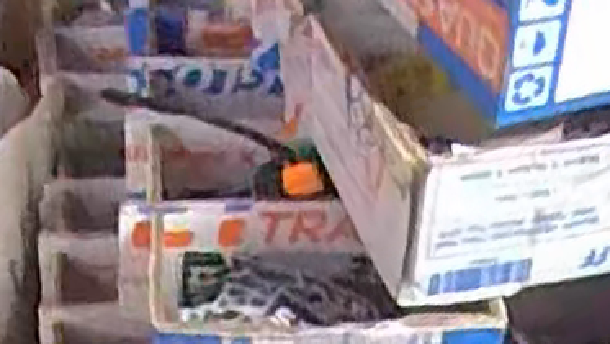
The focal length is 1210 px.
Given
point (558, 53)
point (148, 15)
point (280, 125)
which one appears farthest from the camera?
point (148, 15)

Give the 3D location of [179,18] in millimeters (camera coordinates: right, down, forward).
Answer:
(-79, -97, 776)

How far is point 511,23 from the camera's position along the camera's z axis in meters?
0.456

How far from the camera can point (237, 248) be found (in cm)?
59.2

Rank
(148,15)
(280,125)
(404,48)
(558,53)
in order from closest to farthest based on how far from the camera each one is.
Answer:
(558,53) < (404,48) < (280,125) < (148,15)

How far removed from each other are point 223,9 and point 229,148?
0.447 feet

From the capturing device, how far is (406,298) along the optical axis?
1.724 ft

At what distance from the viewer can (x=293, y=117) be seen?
24.03 inches

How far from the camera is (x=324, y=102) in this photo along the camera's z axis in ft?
1.921

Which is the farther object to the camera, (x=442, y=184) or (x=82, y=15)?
(x=82, y=15)

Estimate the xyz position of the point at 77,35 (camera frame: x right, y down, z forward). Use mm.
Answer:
(-157, -95, 857)

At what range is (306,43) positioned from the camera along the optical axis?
0.574 meters

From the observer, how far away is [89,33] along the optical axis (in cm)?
85.3

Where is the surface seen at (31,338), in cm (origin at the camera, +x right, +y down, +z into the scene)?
(-14.4, 8.8, 65.6)

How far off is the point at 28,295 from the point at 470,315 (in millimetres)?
253

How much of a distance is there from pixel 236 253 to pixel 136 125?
0.326ft

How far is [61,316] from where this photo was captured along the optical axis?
63.8 centimetres

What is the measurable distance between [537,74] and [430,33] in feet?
0.254

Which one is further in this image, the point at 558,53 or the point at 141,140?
the point at 141,140

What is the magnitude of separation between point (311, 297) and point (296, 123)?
0.096 meters

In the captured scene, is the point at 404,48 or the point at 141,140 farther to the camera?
the point at 141,140

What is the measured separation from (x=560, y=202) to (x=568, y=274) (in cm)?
4.9

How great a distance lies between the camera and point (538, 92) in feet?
1.592
